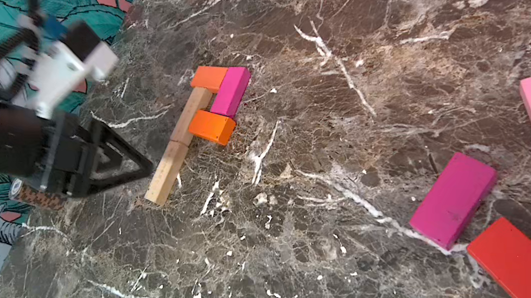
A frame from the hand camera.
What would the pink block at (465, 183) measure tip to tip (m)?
It's 0.061 m long.
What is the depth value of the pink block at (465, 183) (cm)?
It's about 23.3 cm away.
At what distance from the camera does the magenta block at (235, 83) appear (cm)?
Close to 40.4 cm.
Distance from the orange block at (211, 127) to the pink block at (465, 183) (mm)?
Somewhere around 270 mm.
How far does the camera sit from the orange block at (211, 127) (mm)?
The camera is 399 mm from the orange block at (211, 127).
